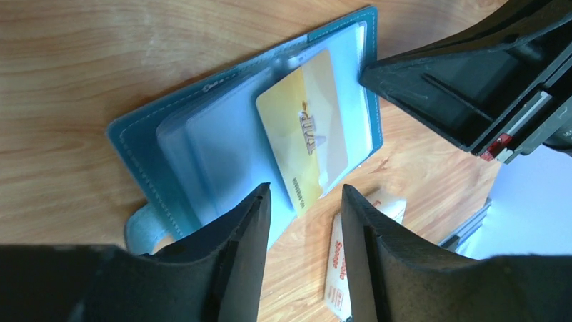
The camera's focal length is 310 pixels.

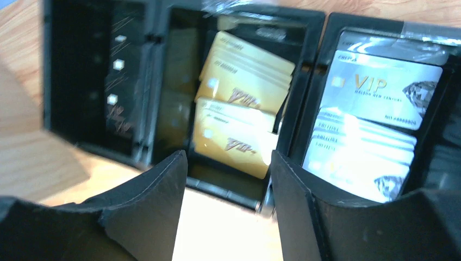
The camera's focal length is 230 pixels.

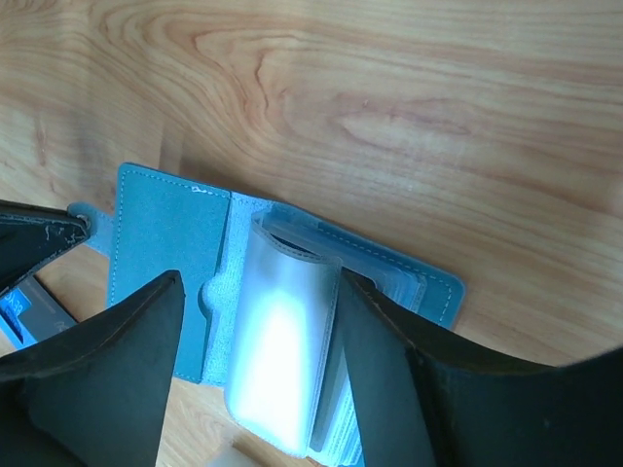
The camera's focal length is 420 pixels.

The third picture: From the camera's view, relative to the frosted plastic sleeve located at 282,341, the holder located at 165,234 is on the left.
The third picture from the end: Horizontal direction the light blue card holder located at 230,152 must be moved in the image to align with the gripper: right.
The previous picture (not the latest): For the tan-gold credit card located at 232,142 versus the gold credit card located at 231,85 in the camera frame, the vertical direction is down.
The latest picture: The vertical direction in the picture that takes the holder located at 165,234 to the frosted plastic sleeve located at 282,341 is down.
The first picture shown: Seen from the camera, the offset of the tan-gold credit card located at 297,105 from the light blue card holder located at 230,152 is 2.9 centimeters right, 2.4 centimeters up and 1.8 centimeters forward.
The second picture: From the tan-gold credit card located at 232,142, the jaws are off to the left as seen in the photo.
